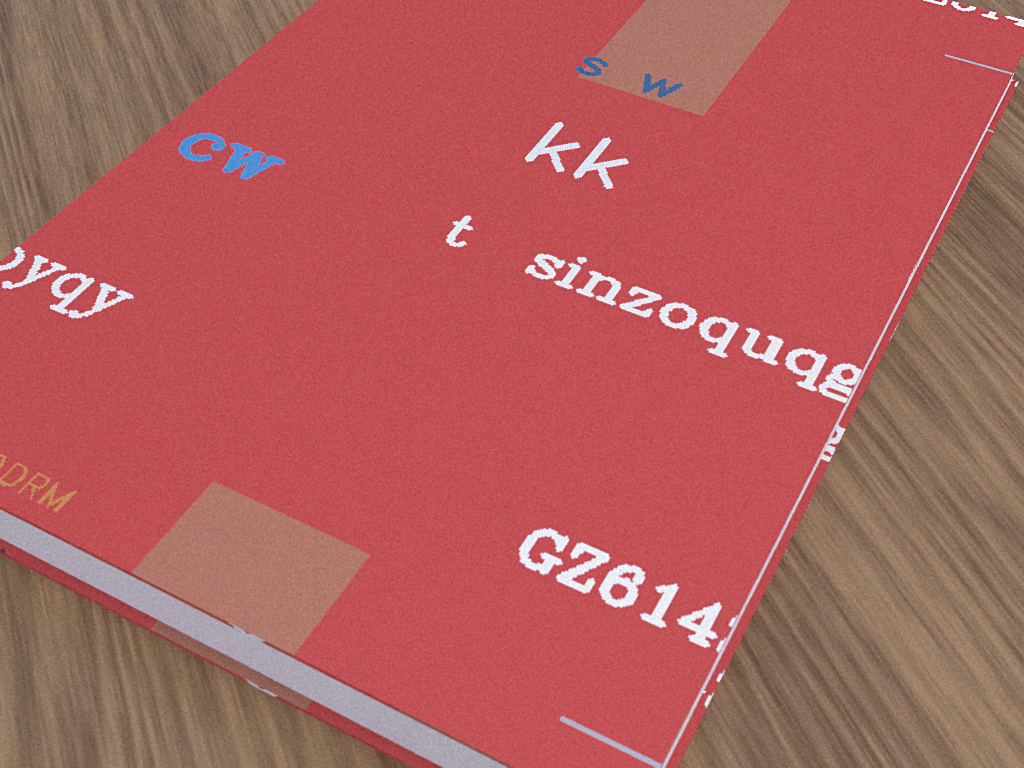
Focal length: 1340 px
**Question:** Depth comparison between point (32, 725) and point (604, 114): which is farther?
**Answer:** point (604, 114)

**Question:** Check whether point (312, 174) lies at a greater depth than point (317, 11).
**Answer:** No.

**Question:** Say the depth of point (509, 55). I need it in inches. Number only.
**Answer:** 11.8

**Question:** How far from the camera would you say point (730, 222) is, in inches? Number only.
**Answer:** 10.2

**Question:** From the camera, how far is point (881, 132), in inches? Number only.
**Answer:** 11.0

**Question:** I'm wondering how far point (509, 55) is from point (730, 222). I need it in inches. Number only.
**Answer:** 2.8

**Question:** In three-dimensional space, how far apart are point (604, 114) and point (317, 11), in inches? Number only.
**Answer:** 3.0

